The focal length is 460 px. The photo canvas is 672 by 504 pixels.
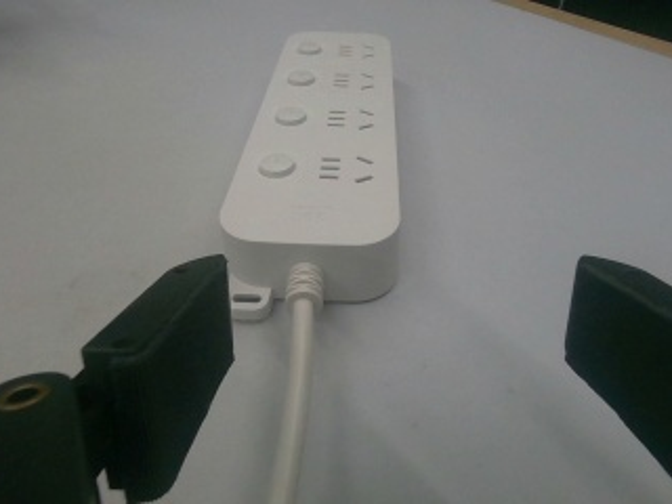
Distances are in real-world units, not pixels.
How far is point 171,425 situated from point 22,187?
0.22 metres

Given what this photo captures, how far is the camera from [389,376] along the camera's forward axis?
0.515ft

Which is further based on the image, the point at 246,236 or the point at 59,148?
the point at 59,148

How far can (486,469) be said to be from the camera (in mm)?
135

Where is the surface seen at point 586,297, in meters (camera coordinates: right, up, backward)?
(0.050, -0.009, -0.089)

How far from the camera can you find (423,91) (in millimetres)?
315

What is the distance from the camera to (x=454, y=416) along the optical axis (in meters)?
0.15

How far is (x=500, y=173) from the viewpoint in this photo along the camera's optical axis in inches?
9.69

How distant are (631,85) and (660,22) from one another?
1.55m

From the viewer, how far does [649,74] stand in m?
0.35

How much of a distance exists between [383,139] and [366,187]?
3.8cm

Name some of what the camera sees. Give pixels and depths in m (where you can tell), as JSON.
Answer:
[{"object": "strip", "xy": [318, 158], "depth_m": 0.194}, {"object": "cord", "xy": [297, 387]}]

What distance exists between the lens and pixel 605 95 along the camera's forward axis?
319 millimetres

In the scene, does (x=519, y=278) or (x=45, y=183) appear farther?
(x=45, y=183)

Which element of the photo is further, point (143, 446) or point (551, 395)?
point (551, 395)

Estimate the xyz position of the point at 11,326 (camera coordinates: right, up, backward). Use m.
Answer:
(-0.120, -0.028, -0.170)

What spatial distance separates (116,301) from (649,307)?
0.570 ft

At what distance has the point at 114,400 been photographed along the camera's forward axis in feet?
0.21
